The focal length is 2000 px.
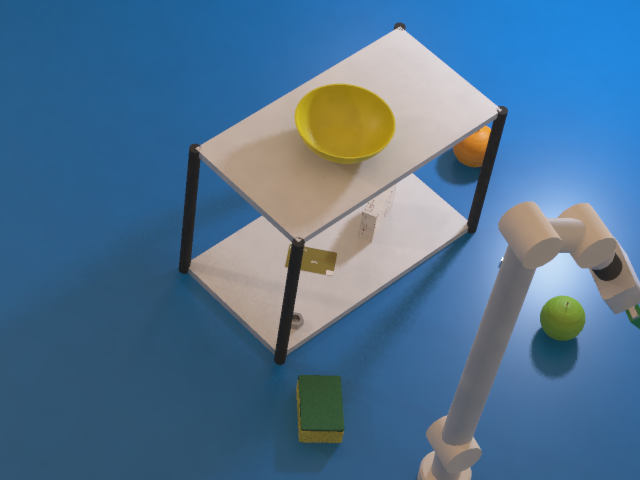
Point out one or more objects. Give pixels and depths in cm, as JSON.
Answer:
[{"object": "sponge", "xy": [320, 409], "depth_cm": 328.7}, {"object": "box", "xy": [376, 214], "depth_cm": 351.3}]

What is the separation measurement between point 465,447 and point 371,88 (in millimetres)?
645

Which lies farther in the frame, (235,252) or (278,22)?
(278,22)

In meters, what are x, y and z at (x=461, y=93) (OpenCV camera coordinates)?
(0.241, -0.249, 3.397)

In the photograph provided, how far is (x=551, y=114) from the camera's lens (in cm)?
383.3

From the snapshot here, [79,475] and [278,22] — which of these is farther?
[278,22]

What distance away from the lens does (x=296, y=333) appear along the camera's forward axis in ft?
11.200

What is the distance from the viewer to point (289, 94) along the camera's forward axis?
10.994 ft

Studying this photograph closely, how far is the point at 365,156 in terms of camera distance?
10.523ft

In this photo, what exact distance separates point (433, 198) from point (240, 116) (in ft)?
1.314

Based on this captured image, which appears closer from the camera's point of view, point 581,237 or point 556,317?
point 581,237

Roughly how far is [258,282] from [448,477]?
511mm

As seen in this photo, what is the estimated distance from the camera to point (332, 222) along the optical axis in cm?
319.1

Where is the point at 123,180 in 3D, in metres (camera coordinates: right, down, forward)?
(-0.355, -0.108, 3.609)

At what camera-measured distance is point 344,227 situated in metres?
3.576

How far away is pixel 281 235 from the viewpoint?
139.71 inches

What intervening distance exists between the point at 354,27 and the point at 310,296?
695 millimetres

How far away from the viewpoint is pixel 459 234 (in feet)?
11.816
